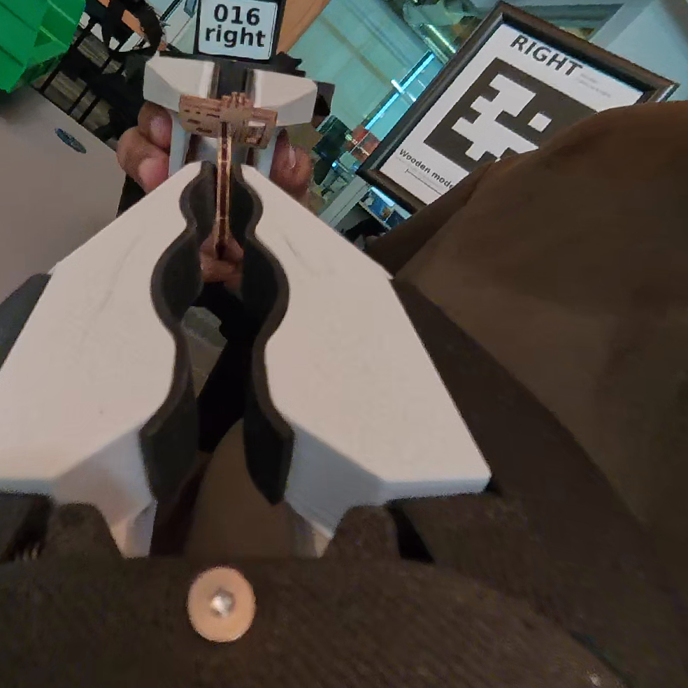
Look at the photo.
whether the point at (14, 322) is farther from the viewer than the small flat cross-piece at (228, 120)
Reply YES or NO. NO
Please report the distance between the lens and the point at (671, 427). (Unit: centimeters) Looks like 20.8 centimeters.
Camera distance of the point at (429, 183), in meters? Close to 0.788 meters.
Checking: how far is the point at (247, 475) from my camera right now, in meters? 0.253 meters from the camera.
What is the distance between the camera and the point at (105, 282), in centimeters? Estimated at 8.7 centimeters.
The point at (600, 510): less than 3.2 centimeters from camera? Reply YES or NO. NO
